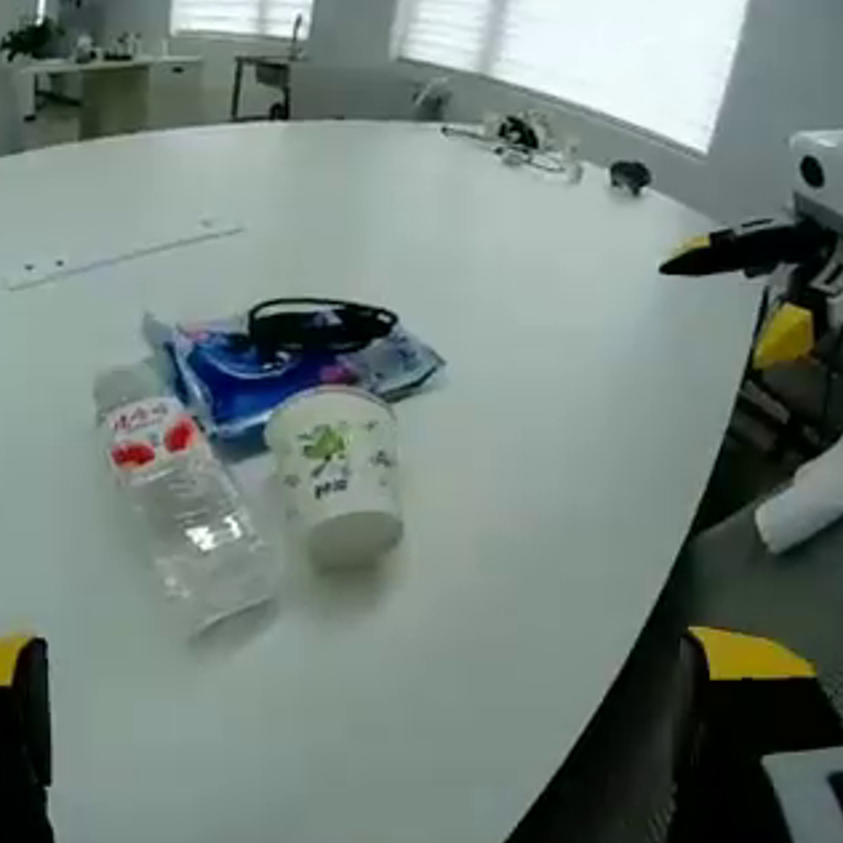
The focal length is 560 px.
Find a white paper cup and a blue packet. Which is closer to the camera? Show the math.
White paper cup: pixel (332, 430), depth ≈ 29.4 cm
Blue packet: pixel (230, 388), depth ≈ 35.9 cm
Comparison: 29.4 < 35.9
Closer: white paper cup
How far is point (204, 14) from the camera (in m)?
3.482
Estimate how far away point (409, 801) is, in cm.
19.5
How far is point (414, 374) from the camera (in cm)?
43.6
